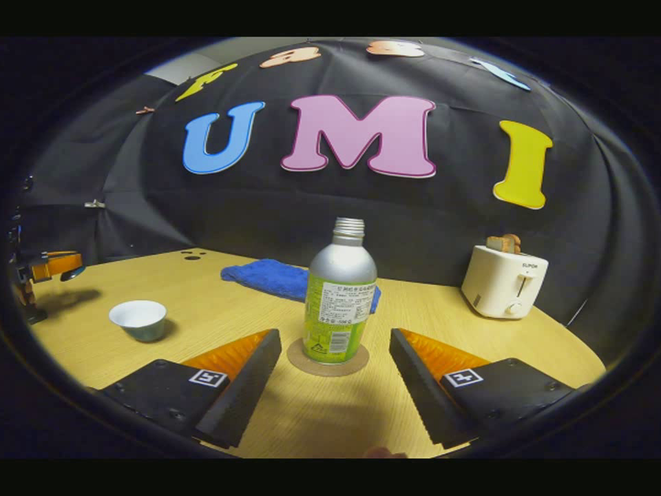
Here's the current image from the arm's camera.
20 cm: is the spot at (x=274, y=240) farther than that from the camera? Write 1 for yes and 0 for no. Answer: 1
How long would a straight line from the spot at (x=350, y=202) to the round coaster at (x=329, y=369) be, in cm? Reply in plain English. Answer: In the real scene, the spot at (x=350, y=202) and the round coaster at (x=329, y=369) are separated by 40.0 cm, point to point.
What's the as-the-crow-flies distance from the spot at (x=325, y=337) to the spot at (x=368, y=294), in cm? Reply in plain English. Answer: The Euclidean distance from the spot at (x=325, y=337) to the spot at (x=368, y=294) measures 6.5 cm.
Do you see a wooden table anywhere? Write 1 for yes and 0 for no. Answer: 1
